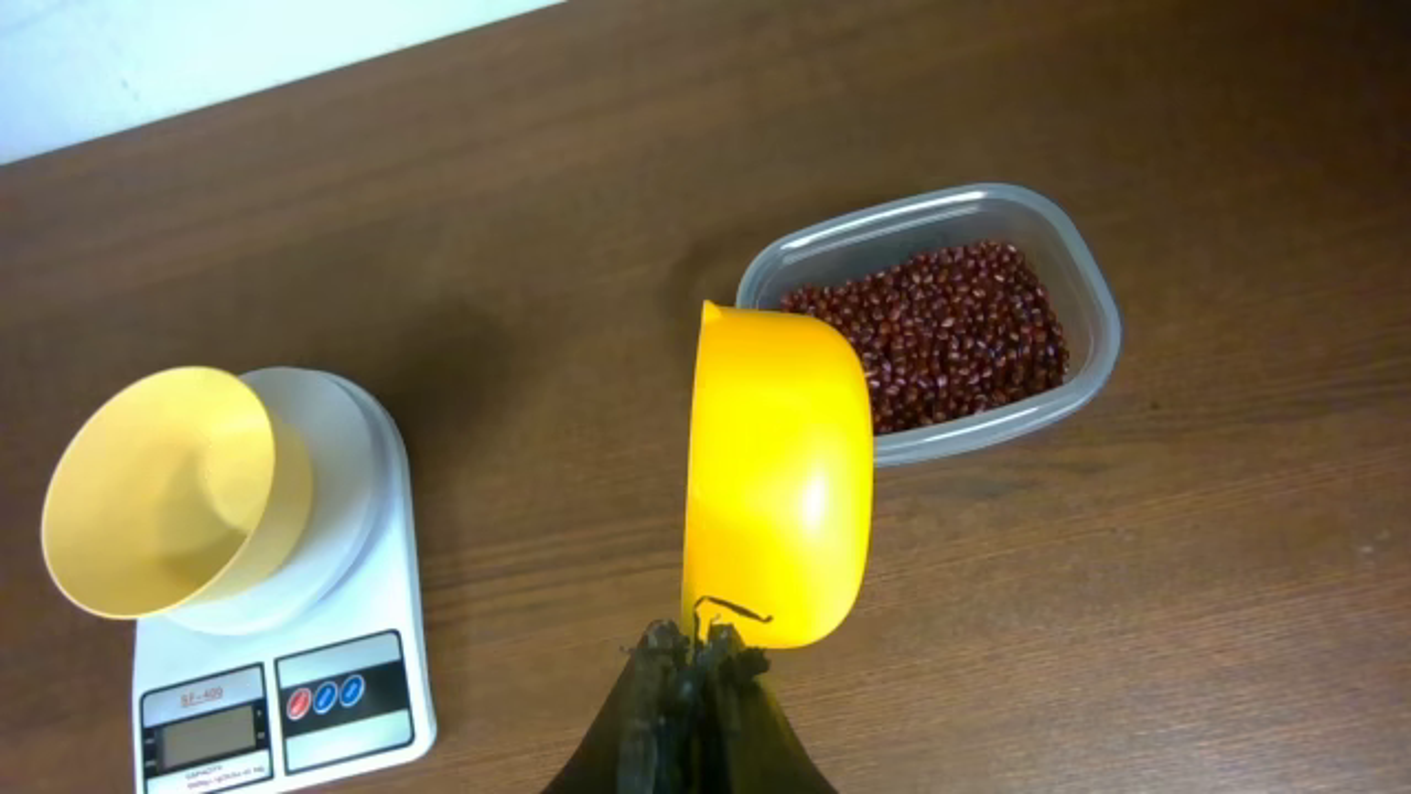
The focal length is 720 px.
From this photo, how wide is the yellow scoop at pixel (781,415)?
~2.6 cm

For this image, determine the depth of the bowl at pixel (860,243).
~34.8 cm

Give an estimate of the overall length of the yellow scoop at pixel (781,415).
~5.0 cm

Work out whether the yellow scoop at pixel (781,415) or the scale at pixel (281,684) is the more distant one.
the scale

